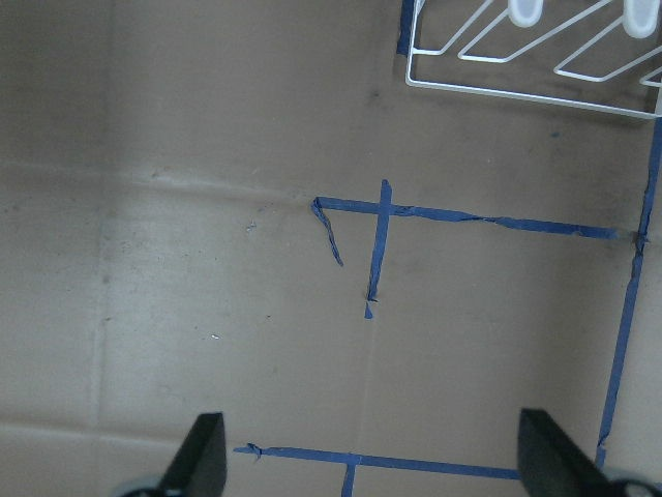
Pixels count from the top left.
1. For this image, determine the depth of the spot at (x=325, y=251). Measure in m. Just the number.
0.44
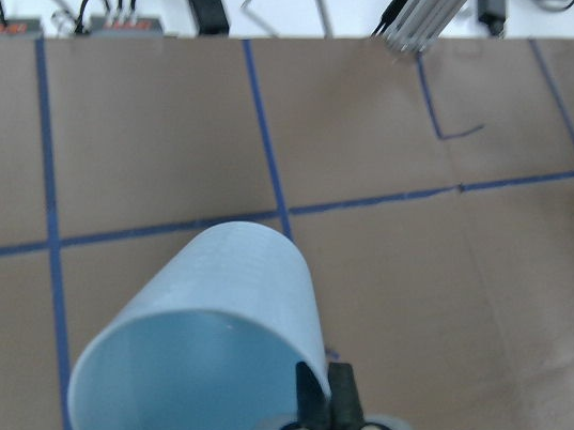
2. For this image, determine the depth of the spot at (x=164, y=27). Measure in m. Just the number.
0.83
